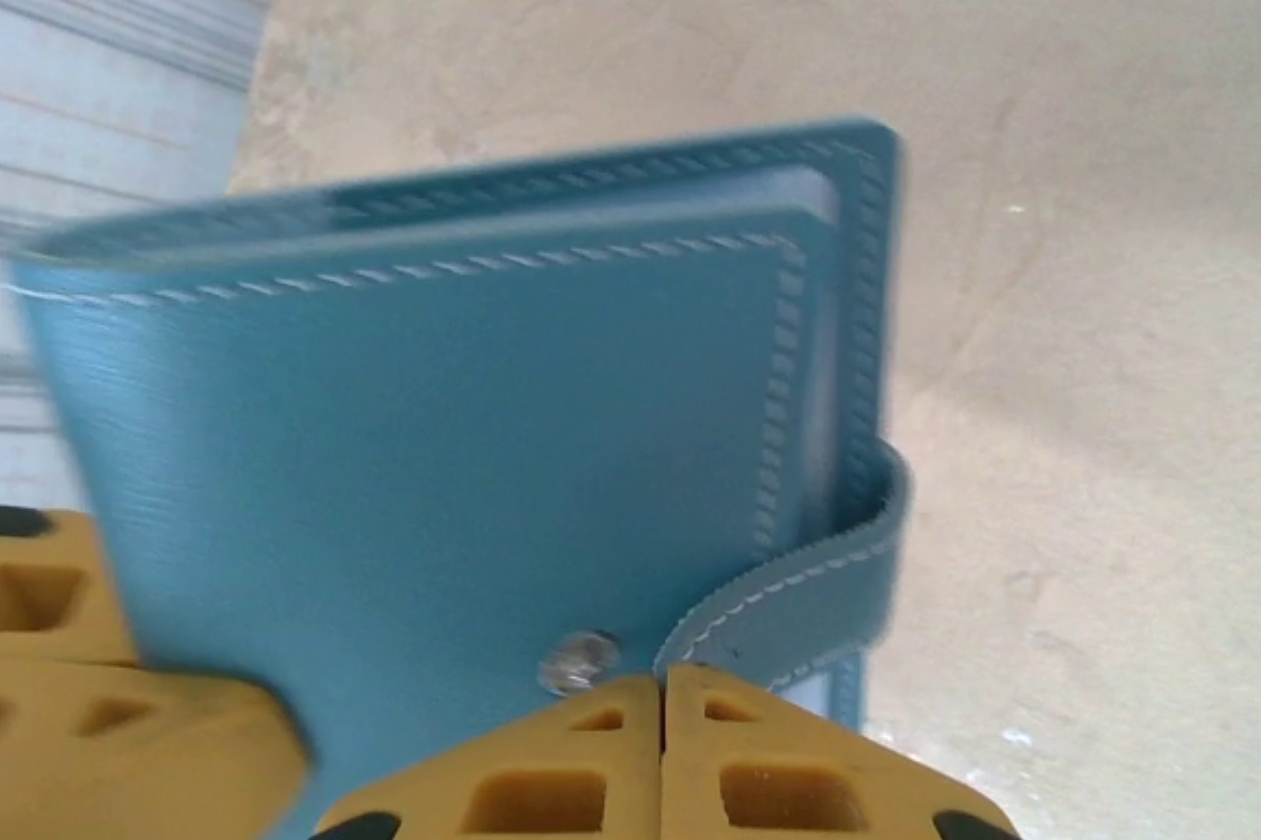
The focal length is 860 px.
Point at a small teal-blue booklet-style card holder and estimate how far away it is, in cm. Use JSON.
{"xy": [409, 430], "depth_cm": 7.9}
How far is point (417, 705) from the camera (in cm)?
9.4
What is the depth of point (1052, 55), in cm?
20.3
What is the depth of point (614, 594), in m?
0.09
